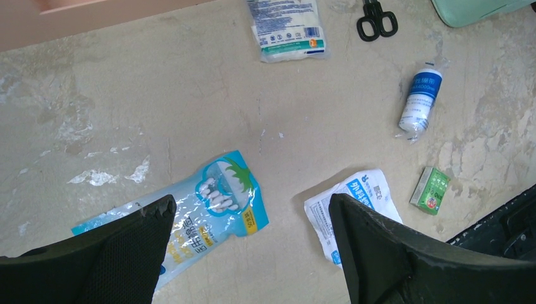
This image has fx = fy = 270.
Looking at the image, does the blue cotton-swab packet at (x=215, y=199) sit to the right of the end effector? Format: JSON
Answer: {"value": false}
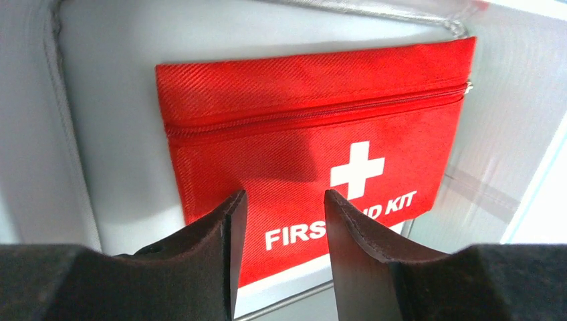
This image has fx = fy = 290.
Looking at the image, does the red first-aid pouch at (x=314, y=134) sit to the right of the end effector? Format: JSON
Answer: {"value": true}
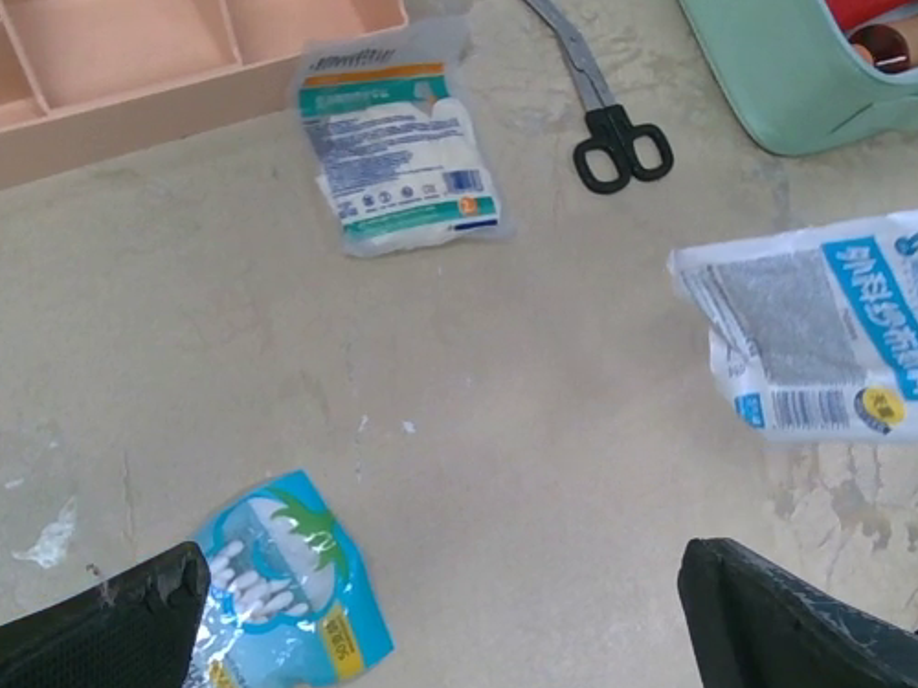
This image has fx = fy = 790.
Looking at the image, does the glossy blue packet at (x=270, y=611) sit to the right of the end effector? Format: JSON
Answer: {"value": false}
